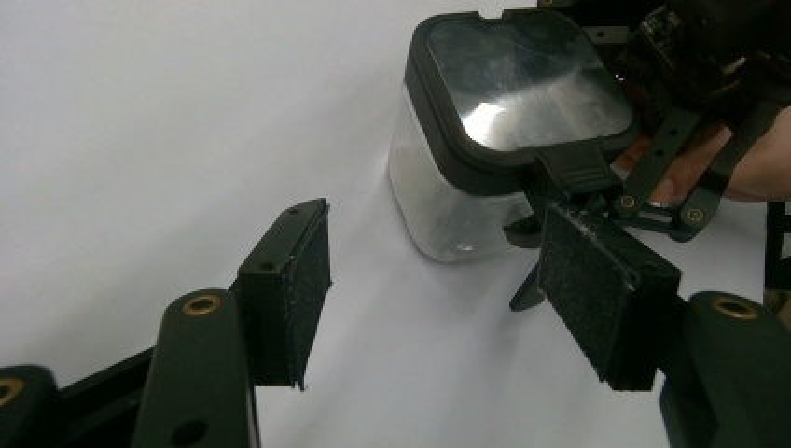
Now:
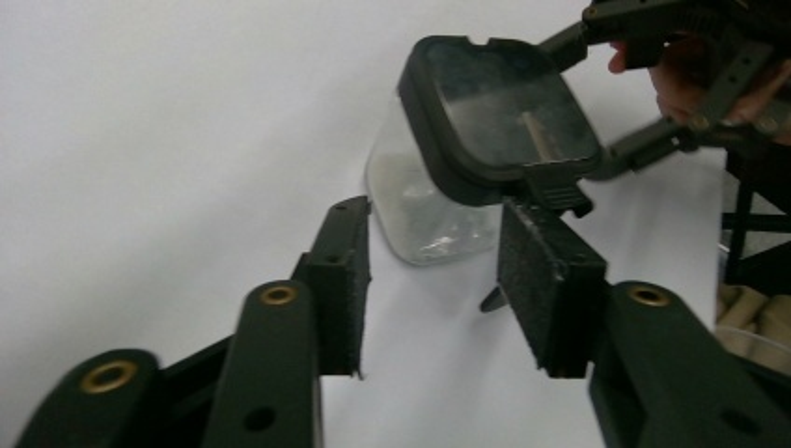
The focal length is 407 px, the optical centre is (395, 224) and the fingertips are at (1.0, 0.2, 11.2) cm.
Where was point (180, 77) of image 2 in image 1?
[189, 75]
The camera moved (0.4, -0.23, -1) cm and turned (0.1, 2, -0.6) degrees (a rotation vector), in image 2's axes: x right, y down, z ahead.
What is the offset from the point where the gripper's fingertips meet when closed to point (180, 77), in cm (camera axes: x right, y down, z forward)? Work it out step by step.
Match in image 1: (189, 75)
Lens distortion: small
With the camera's turn undone = (189, 75) rotated by (-0.1, -2, 0.6) degrees = (173, 71)
Parallax in x = 173 − 180 = -7 px, too small to triangulate
Depth ≈ 22.9 cm
Right of the camera ≈ -12.3 cm
Down from the camera ≈ -8.4 cm
From the fingertips = (right, down, depth) − fingertips = (-12.3, -8.4, 22.9) − (1.0, 0.2, 11.2) = (-13.3, -8.6, 11.7) cm
Between the fingers? no
